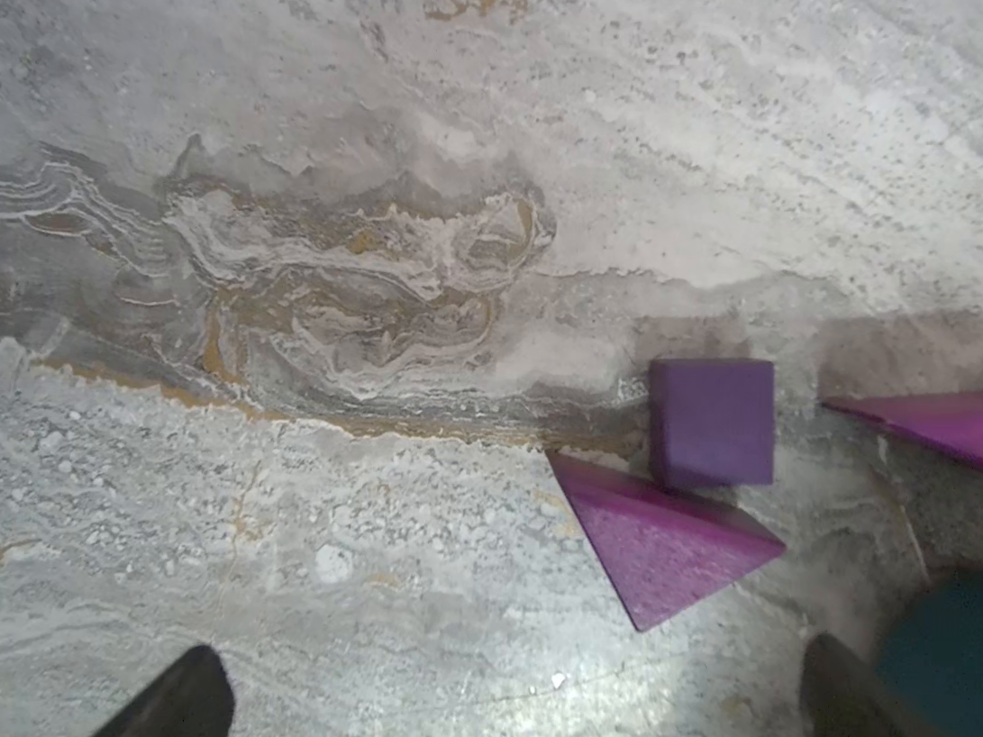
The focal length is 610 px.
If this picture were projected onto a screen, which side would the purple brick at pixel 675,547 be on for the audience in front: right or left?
Right.
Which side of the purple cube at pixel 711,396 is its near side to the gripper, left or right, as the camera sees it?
Left.
